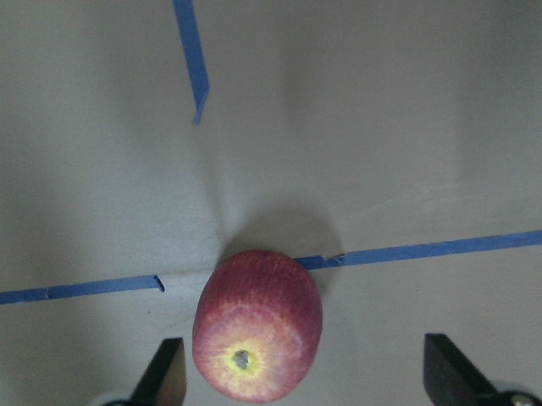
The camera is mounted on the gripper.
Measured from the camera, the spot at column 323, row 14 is 20.0 cm away.
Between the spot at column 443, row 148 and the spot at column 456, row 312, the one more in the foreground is the spot at column 443, row 148.
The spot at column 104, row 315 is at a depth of 27.6 cm.
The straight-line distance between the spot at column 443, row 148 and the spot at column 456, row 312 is 11.4 cm.
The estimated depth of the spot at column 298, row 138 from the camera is 22.3 cm.
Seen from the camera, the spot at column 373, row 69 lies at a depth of 20.8 cm.
